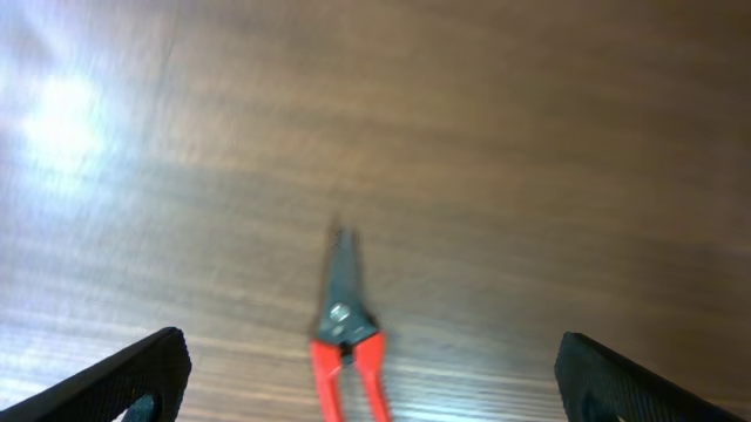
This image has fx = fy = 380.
how far from the red-handled pliers are the gripper tips right now
Tell me briefly.
0.181 meters in a straight line.
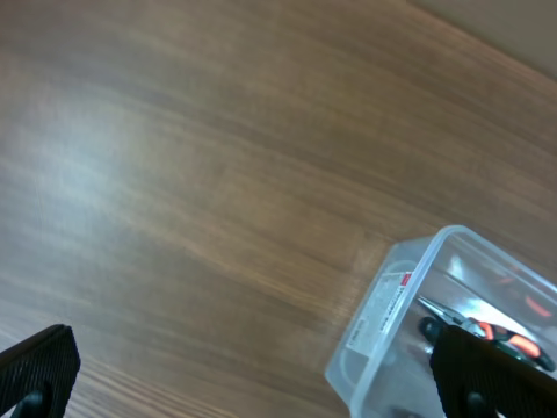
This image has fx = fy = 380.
how far from the container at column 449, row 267 are the gripper tips right now
Tell me briefly.
0.381 meters in a straight line.
